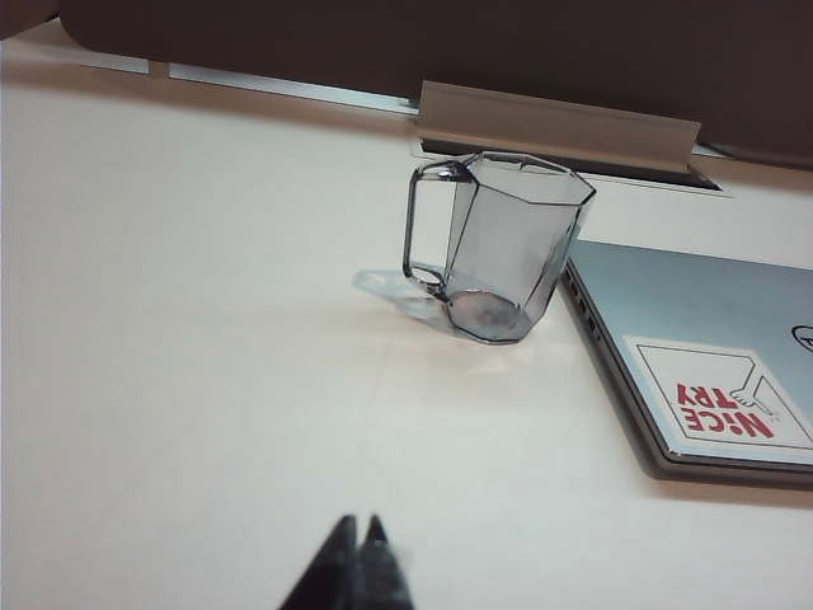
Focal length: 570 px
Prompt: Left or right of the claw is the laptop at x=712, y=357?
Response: Right.

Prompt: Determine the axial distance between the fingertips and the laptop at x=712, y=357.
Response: 242 mm.

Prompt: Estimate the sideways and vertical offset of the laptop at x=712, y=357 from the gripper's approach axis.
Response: Right by 193 mm, down by 127 mm.

